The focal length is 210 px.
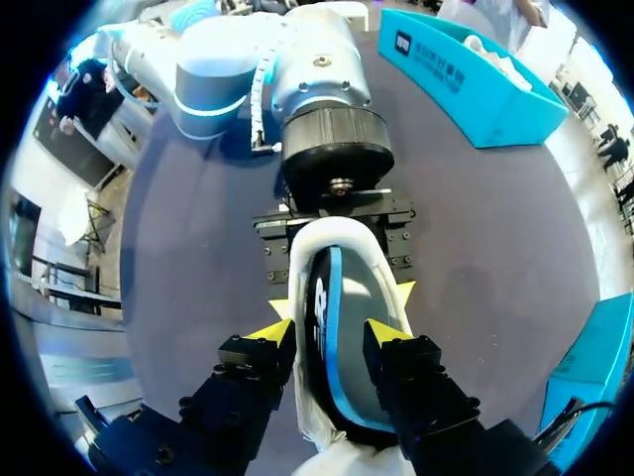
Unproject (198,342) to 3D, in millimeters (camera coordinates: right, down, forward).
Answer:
(-159, 119, 193)

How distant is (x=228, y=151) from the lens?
26.9 cm

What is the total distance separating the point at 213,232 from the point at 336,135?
20.9 centimetres

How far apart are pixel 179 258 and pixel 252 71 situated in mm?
241

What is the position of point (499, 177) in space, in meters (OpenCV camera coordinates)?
(0.263, -0.104, 0.234)

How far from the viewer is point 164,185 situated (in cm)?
26.5

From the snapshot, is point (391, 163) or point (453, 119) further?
point (453, 119)

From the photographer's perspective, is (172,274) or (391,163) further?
(172,274)

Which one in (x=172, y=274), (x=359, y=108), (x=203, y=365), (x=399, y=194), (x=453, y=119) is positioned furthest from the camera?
(x=453, y=119)

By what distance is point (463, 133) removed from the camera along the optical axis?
25.9cm

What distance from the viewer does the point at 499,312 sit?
182 mm

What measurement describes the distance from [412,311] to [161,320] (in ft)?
1.043

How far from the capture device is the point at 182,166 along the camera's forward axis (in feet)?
0.896

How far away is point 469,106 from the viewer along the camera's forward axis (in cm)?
21.6

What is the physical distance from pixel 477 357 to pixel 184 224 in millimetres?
413

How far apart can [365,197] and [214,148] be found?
273mm

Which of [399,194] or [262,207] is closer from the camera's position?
[399,194]

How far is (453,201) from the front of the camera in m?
0.225

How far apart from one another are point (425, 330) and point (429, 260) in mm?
75

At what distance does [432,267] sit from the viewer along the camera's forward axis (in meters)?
0.205

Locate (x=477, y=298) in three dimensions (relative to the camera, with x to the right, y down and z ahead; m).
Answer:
(0.169, 0.063, 0.190)

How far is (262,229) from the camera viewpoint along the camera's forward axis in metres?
0.161

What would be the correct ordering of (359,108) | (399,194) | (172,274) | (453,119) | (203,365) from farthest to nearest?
(453,119)
(172,274)
(203,365)
(399,194)
(359,108)
